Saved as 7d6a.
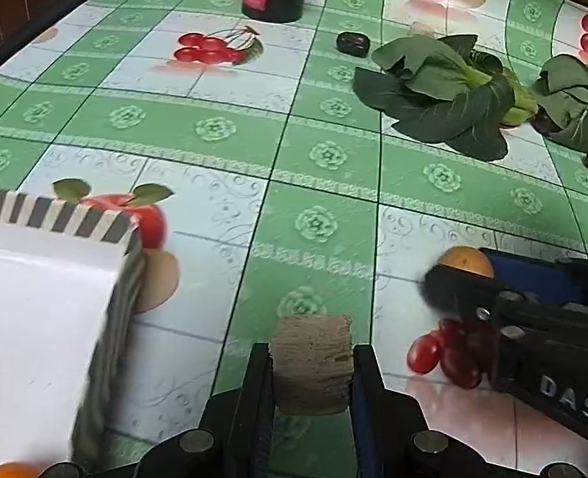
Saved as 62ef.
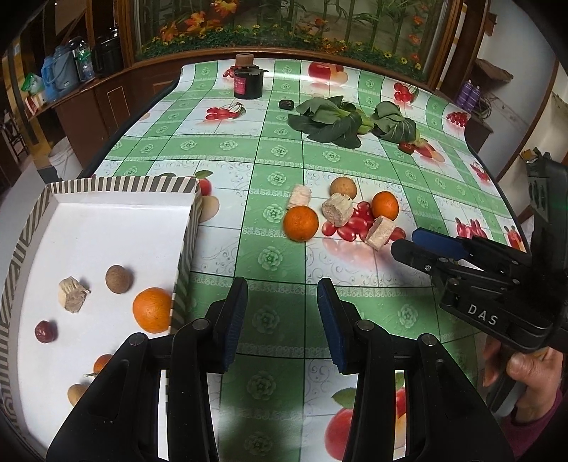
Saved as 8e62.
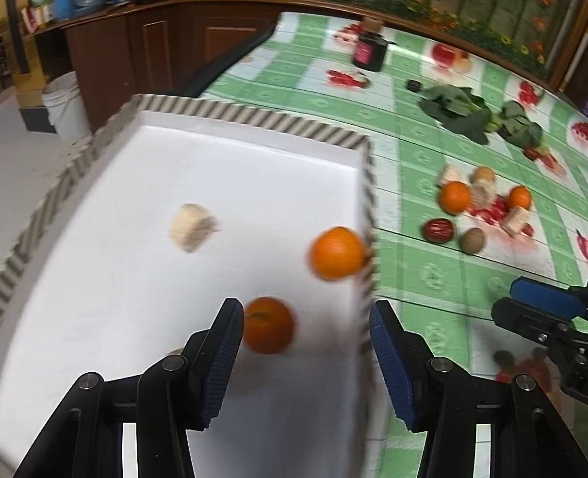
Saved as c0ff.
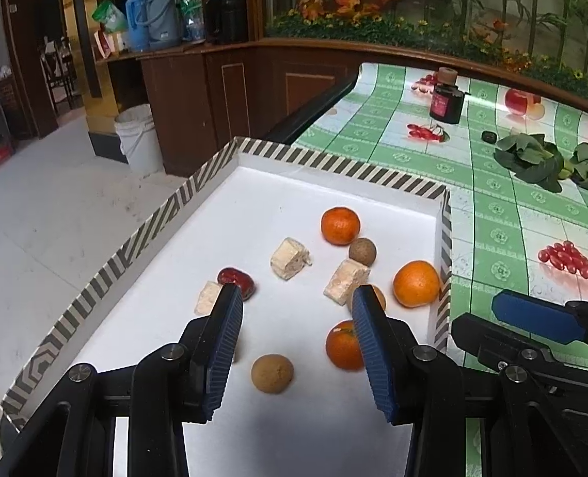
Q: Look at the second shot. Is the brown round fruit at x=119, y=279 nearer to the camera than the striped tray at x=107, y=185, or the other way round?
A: The brown round fruit
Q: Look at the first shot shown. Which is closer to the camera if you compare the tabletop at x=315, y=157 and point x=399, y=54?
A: The tabletop at x=315, y=157
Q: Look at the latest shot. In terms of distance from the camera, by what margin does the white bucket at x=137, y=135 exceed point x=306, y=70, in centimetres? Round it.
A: About 36 centimetres
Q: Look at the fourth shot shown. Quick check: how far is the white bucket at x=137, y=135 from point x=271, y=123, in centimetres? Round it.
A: About 79 centimetres
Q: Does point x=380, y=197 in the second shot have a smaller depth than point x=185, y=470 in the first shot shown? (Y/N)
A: N
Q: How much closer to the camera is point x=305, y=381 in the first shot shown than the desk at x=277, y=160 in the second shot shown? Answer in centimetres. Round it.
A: 14 centimetres
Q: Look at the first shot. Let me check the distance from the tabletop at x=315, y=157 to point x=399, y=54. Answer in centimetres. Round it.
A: About 13 centimetres
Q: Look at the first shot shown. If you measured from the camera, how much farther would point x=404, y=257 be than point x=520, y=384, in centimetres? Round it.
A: About 10 centimetres
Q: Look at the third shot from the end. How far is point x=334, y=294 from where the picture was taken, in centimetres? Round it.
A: About 10 centimetres
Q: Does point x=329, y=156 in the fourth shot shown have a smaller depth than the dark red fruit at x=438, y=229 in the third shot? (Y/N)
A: N
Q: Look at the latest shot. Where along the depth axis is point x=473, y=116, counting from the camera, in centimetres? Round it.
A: About 50 centimetres
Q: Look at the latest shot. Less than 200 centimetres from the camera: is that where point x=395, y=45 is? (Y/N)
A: Y
